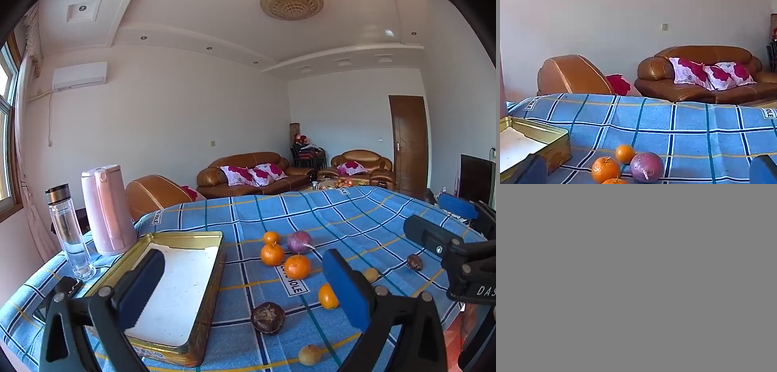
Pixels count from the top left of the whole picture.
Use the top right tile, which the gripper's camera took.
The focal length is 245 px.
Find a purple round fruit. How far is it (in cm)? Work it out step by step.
Location: (646, 167)
Edge pixels: (629, 167), (664, 167)
Size in the image = 664 - 629 = 35 px
Real size ≈ 5.4 cm
Distance from the camera = focal length · real size / size in the image = 245 · 5.4 / 35 = 37.8 cm
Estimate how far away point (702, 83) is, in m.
2.59
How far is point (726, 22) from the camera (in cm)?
363.2
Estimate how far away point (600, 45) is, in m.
2.77
